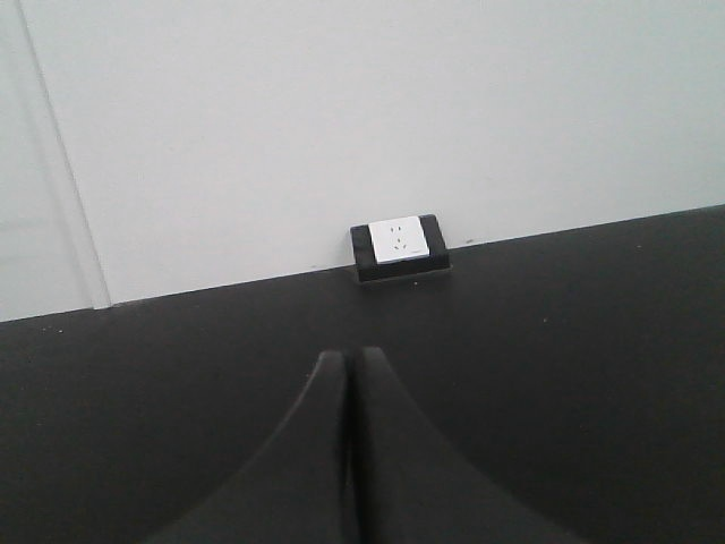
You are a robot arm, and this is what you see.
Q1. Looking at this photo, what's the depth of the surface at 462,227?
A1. 95 centimetres.

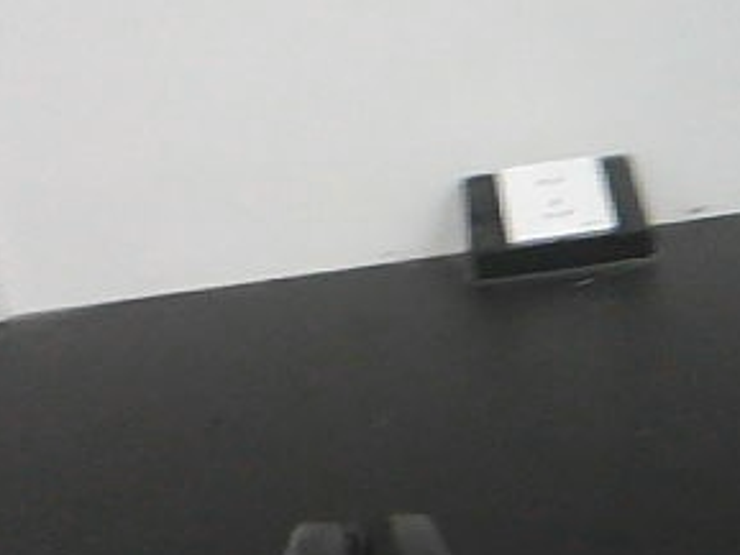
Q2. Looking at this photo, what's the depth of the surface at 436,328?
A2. 92 centimetres.

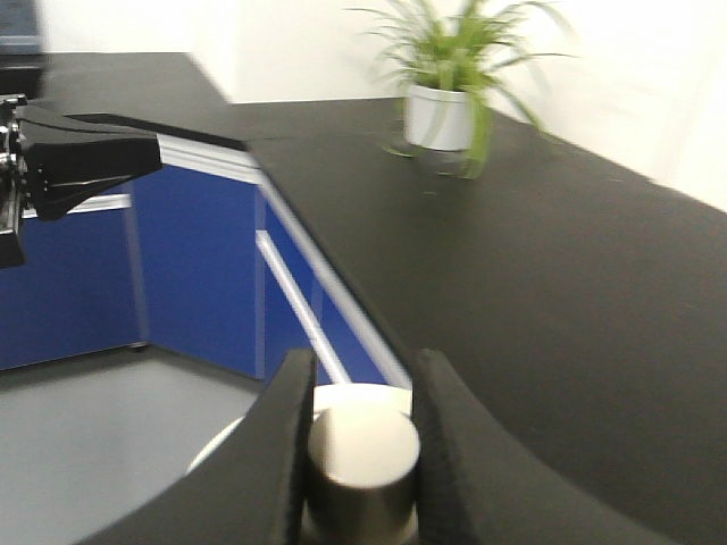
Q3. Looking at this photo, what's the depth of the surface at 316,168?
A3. 106 centimetres.

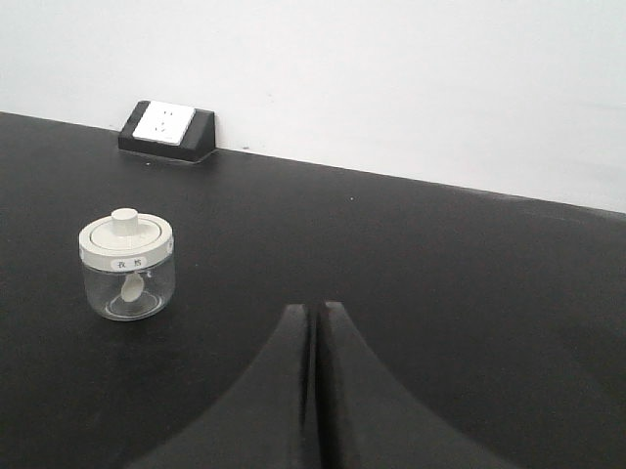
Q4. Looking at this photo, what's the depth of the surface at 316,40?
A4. 77 centimetres.

